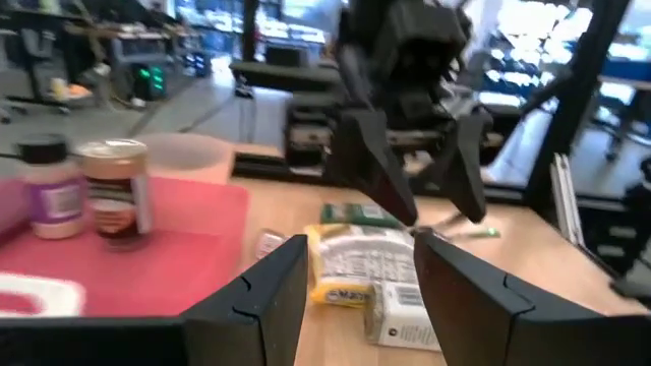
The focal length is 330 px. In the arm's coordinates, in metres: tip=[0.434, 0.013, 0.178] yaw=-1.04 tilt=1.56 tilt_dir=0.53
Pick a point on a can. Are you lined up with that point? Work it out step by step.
Can: at (114, 158)
Spot straight below the gripper: below the image
Gap right in the image ≈ -0.217 m
Gap up in the image ≈ 0.215 m
Image right, in the arm's axes = (cos(yaw), sin(yaw)) = (cos(-1.04), sin(-1.04)) = (0.506, -0.862)
Image up, in the arm's axes = (-sin(yaw), cos(yaw)) = (0.862, 0.506)
Move = gap right * image right + gap up * image up = -0.217 * (0.506, -0.862) + 0.215 * (0.862, 0.506) = (0.076, 0.296) m
Goal = tip + move = (0.434, 0.013) + (0.076, 0.296) = (0.510, 0.309) m
Distance to move = sqrt(0.076^2 + 0.296^2) = 0.306 m
Lined up (within 0.02 m)? 0.306 >= 0.02, so no
